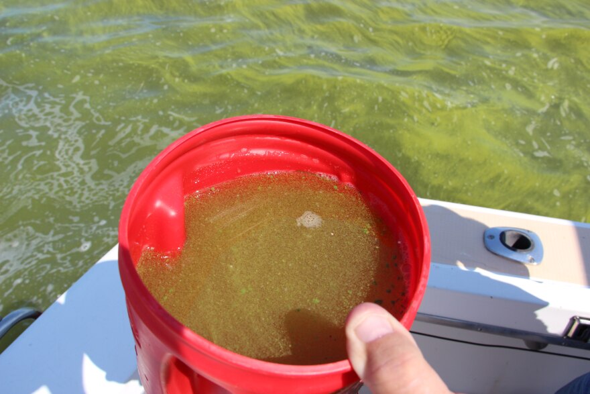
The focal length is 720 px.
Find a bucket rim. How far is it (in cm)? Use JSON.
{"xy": [199, 339], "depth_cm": 33.7}
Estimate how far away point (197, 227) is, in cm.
43.7
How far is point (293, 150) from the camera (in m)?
0.471
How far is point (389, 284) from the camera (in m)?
0.417
